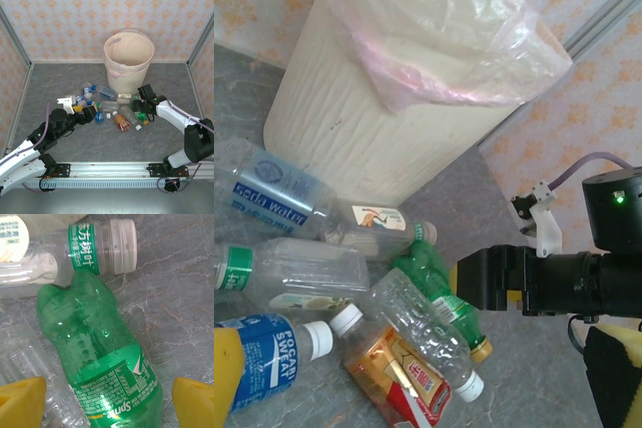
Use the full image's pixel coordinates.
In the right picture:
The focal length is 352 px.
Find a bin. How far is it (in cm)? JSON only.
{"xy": [367, 116], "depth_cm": 33.4}
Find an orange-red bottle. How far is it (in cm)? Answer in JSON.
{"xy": [398, 370], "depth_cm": 31.2}
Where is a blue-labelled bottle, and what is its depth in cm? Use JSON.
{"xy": [273, 357], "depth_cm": 25.0}
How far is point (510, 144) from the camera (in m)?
0.898
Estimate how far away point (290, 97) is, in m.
0.382
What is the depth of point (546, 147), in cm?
82.5
